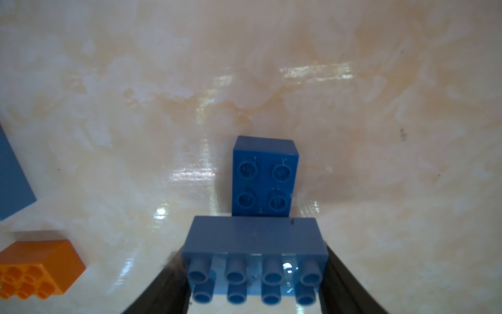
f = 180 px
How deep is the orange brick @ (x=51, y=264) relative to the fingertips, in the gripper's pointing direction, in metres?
About 0.016 m, forward only.
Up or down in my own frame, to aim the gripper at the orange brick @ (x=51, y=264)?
It's down in the gripper's frame.
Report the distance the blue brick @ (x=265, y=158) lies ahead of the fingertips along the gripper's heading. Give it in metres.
0.008 m.
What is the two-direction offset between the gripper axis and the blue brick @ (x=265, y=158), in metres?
It's 0.006 m right and 0.050 m up.
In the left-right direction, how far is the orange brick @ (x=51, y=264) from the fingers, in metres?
About 0.145 m left, I think.
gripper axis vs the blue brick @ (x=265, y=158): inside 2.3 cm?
no
